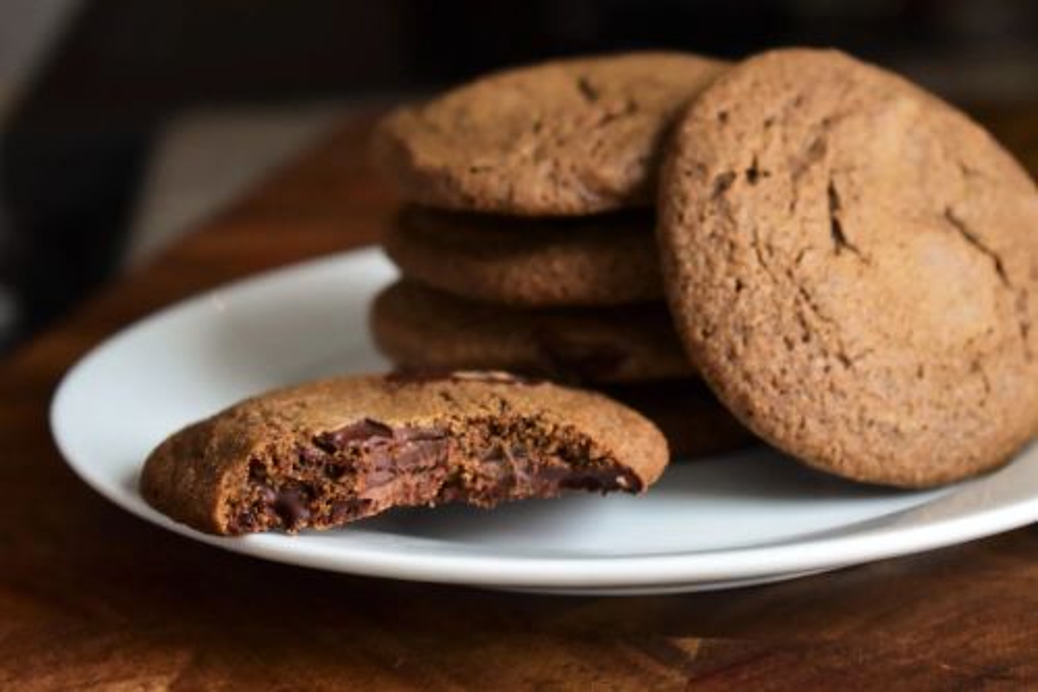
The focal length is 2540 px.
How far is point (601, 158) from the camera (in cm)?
39.5
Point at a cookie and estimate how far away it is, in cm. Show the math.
Location: (395, 451)
Edge pixels: (142, 476), (657, 431)
Size in pixels = sqrt((657 - 142)^2 + (476 - 431)^2) = 517 px
Physical size: about 7.3 cm
Depth = focal length * physical size / size in pixels = 2540 * 7.3 / 517 = 35.9 cm
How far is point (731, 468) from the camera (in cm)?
40.3
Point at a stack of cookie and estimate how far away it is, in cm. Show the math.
Location: (547, 233)
Edge pixels: (488, 80), (679, 454)
Size in pixels = sqrt((679 - 488)^2 + (454 - 80)^2) = 420 px
Physical size: about 6.7 cm
Depth = focal length * physical size / size in pixels = 2540 * 6.7 / 420 = 40.5 cm
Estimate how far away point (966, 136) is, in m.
0.419
